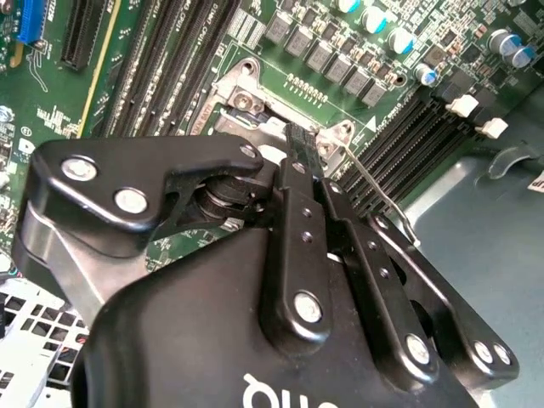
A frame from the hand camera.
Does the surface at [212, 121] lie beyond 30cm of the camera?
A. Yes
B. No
B. No

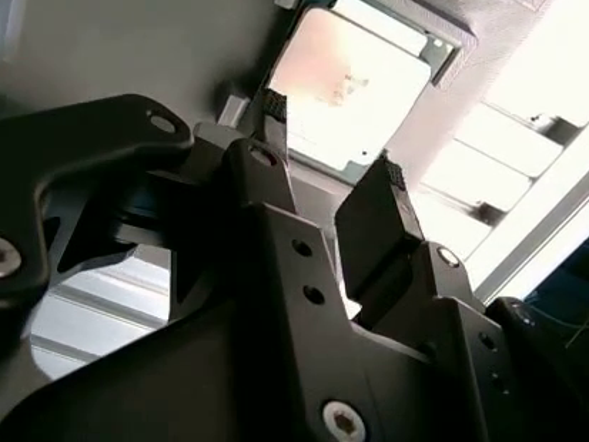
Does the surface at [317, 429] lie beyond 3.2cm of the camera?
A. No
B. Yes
B. Yes

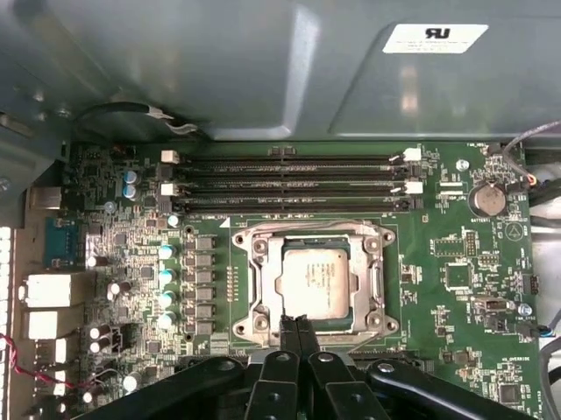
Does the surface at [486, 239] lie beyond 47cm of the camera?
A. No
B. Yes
A. No

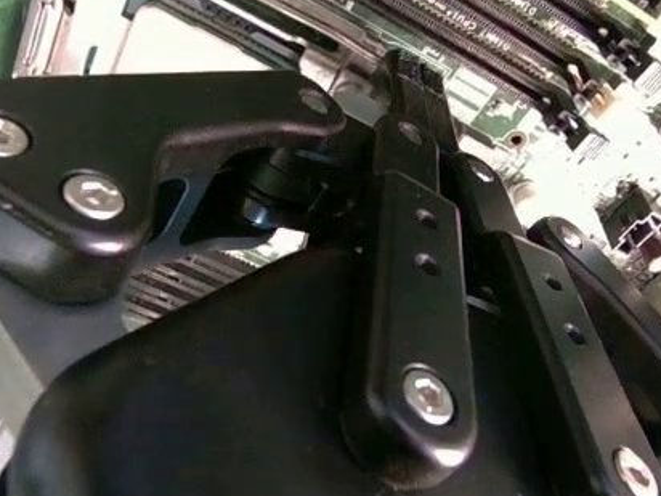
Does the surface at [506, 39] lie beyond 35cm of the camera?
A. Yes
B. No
B. No

